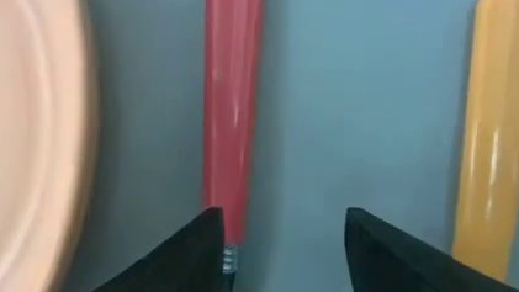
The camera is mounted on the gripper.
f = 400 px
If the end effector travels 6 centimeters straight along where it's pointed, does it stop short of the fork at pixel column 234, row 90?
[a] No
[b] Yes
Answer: [a] No
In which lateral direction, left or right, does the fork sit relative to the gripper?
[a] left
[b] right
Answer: [a] left
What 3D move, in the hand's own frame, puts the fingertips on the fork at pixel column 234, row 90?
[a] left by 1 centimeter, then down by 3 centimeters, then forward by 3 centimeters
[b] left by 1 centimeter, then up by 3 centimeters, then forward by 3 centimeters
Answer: [b] left by 1 centimeter, then up by 3 centimeters, then forward by 3 centimeters
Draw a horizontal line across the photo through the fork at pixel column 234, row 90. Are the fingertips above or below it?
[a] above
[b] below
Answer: [b] below
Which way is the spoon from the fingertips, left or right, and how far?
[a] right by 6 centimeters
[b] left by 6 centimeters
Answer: [a] right by 6 centimeters
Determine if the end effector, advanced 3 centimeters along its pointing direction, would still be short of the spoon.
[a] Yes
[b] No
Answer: [b] No
